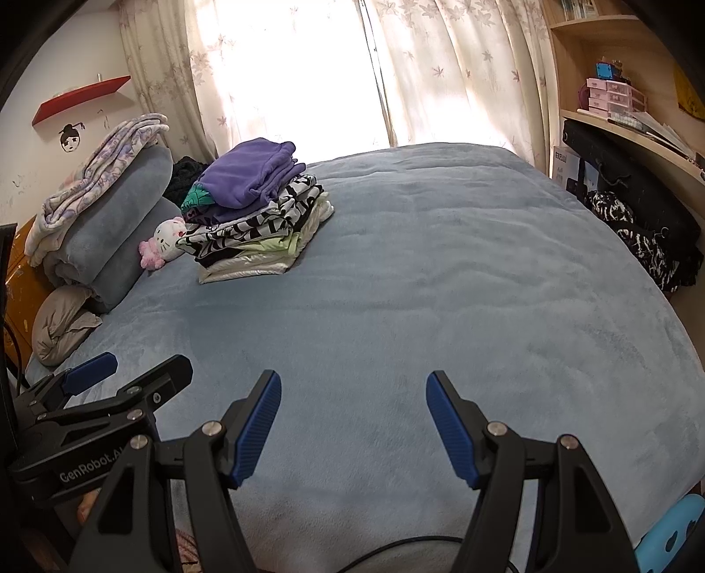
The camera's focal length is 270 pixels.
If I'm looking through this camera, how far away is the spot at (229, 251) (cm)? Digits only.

55.4

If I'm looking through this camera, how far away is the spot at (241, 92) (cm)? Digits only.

102.2

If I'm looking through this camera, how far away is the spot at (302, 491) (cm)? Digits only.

22.8

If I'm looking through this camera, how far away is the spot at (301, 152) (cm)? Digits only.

127.0

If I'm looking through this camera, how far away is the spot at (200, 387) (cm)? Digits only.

36.0

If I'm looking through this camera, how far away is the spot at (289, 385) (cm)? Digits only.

33.5

